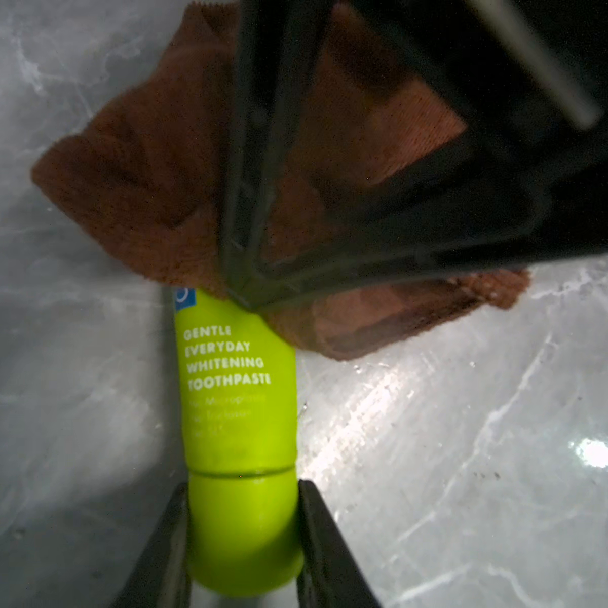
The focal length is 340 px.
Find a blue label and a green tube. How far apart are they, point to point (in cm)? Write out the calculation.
Blue label: at (184, 298), depth ≈ 9.4 cm
Green tube: at (238, 393), depth ≈ 8.7 cm
Difference in the image plane ≈ 2.8 cm
Depth difference = 9.4 − 8.7 = 0.7 cm
Distance = √(difference in the image plane² + depth difference²) = √(2.8² + 0.7²) = 2.9 cm
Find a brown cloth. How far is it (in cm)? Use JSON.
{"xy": [134, 176], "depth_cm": 9.3}
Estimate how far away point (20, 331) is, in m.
0.099
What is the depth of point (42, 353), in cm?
9.9
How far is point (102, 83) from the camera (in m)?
0.117
